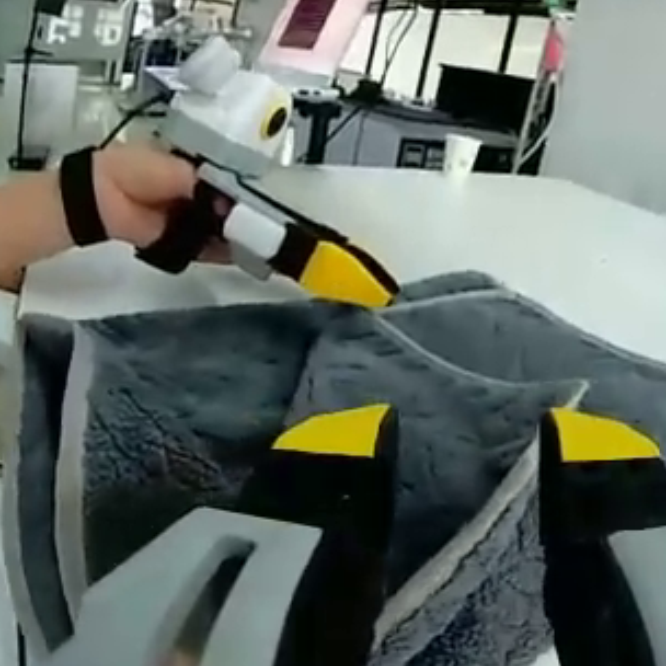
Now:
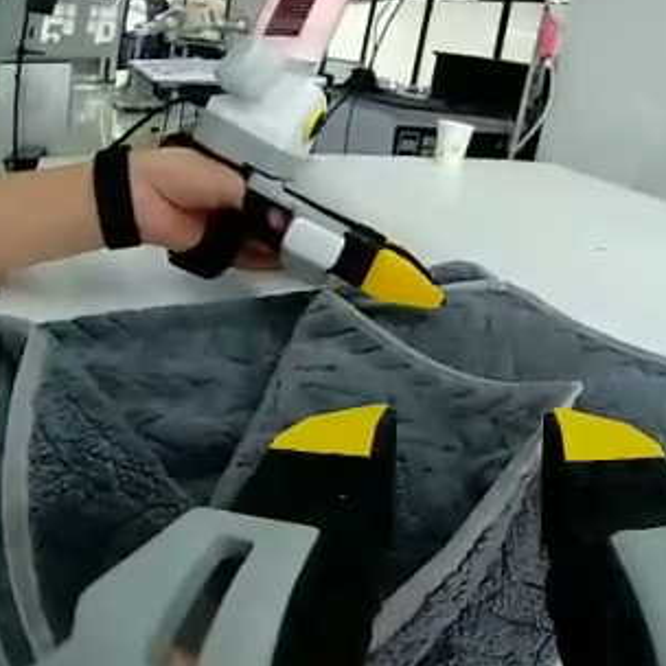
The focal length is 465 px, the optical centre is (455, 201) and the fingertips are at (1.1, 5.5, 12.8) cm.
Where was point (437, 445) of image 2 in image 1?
[455, 437]
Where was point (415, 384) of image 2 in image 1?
[436, 384]
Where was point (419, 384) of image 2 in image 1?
[439, 384]
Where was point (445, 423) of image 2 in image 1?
[463, 419]
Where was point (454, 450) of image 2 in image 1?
[472, 441]
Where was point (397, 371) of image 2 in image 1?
[418, 372]
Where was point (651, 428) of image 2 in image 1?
[648, 427]
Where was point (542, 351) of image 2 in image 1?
[548, 356]
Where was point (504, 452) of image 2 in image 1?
[516, 443]
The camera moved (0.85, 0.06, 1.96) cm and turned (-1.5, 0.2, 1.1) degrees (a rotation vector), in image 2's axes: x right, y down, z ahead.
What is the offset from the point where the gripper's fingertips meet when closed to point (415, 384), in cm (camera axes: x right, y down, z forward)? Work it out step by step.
Match in image 1: (436, 384)
Lens distortion: small
Without the rotation = (436, 384) rotated by (1.5, -0.2, -1.1) degrees = (438, 370)
Parallax in x = 438 - 415 = 23 px
Pixels from centre = 438 - 455 = -17 px
Depth = (focal length * move right - pixels from centre * move ahead) / parallax = (465 * 0.85 - (-17) * 1.96) / 23 = (395.25 - (-33.32)) / 23 = 428.57 / 23 = 18.6 cm
Right of the camera ≈ -1.7 cm
Down from the camera ≈ 7.8 cm
Offset = (right, down, depth) - fingertips = (-1.7, 7.8, 18.6) - (1.1, 5.5, 12.8) = (-2.8, 2.3, 5.8) cm
Between the fingers? no
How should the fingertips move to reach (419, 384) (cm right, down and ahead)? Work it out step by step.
Match in image 1: (439, 384)
Lens distortion: small
Without the rotation = (439, 384) rotated by (1.5, -0.2, -1.1) degrees = (441, 370)
Parallax in x = 441 - 419 = 22 px
Pixels from centre = 441 - 455 = -14 px
Depth = (focal length * move right - pixels from centre * move ahead) / parallax = (465 * 0.85 - (-14) * 1.96) / 22 = (395.25 - (-27.44)) / 22 = 422.69 / 22 = 19.2 cm
Right of the camera ≈ -1.6 cm
Down from the camera ≈ 8.0 cm
Offset = (right, down, depth) - fingertips = (-1.6, 8.0, 19.2) - (1.1, 5.5, 12.8) = (-2.7, 2.5, 6.4) cm
Between the fingers? no
